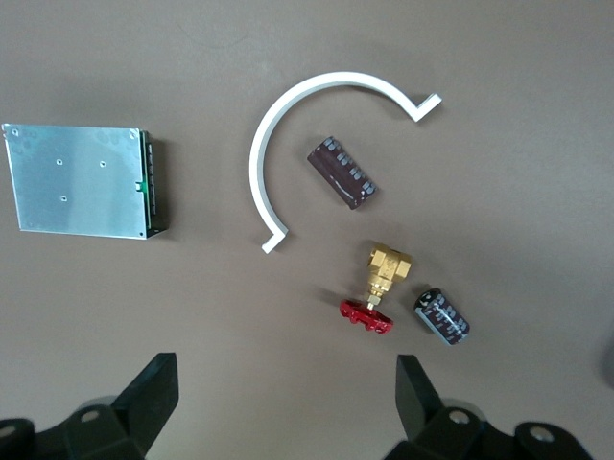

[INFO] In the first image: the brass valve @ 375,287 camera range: 33.5 cm
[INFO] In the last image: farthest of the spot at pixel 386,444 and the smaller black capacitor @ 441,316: The spot at pixel 386,444
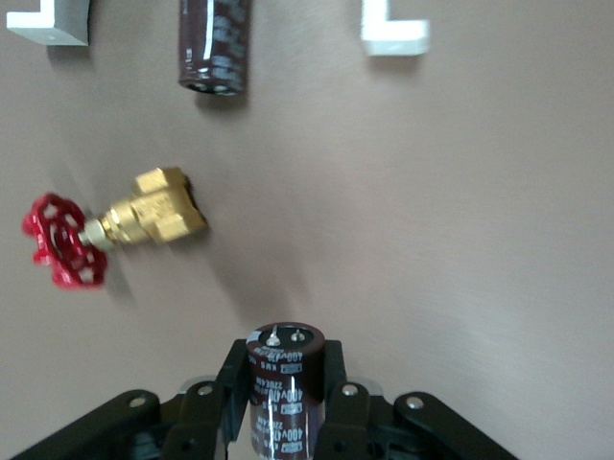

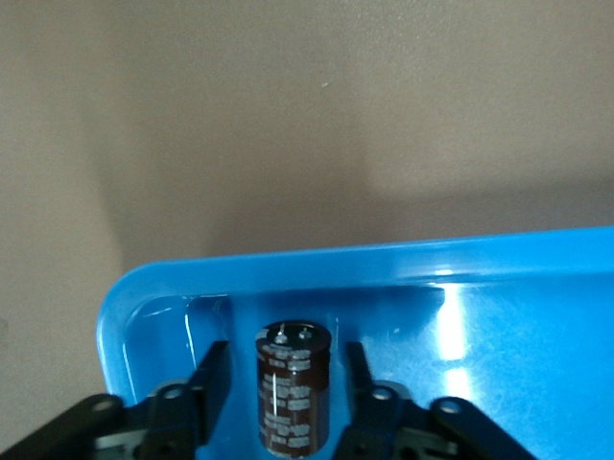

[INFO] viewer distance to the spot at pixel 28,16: 15.8 cm
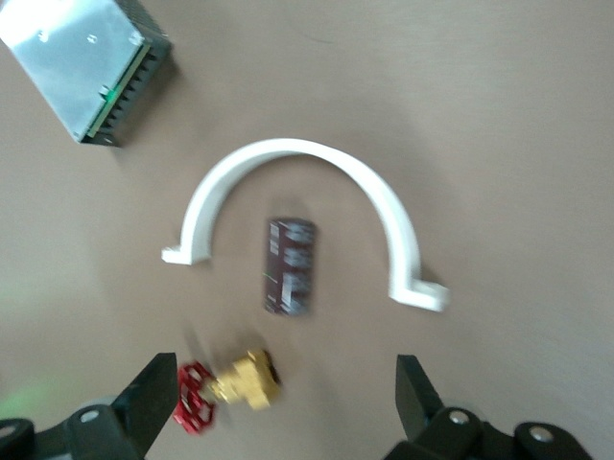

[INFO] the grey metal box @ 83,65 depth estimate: 26.7 cm
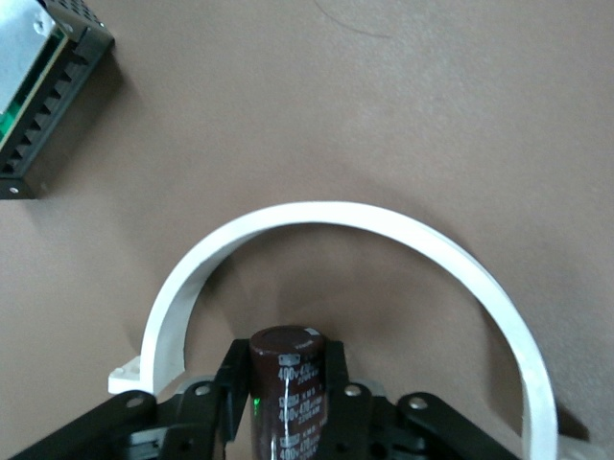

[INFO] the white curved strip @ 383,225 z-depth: 12.8 cm
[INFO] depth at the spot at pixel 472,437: 9.4 cm
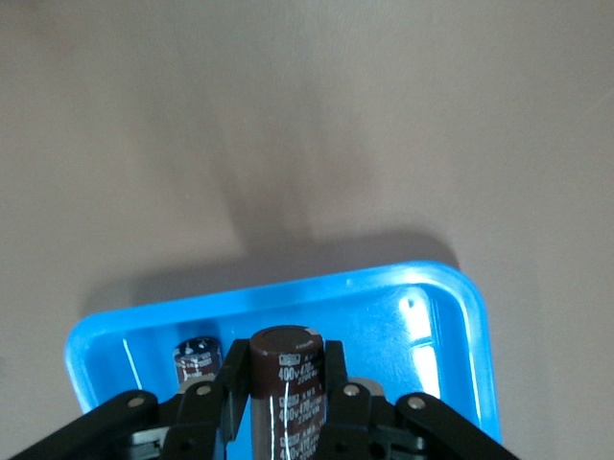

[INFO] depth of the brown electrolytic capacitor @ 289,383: 13.5 cm
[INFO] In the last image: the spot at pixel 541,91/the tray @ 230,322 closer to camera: The spot at pixel 541,91
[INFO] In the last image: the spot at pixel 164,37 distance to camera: 21.8 cm
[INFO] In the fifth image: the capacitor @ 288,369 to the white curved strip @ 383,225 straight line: 6.2 cm
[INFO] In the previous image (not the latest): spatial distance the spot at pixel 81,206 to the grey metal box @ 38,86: 6.3 cm
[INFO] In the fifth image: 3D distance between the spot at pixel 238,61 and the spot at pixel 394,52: 6.6 cm
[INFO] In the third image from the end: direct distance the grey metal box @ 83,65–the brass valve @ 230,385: 25.5 cm
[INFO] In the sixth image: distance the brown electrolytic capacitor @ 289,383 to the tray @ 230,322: 12.7 cm
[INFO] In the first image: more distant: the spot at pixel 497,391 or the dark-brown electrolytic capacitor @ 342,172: The spot at pixel 497,391
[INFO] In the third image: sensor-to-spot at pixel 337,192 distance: 15.1 cm
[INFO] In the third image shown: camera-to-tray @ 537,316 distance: 14.4 cm
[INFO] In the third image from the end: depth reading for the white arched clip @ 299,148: 23.0 cm
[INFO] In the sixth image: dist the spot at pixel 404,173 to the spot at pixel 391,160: 1.1 cm
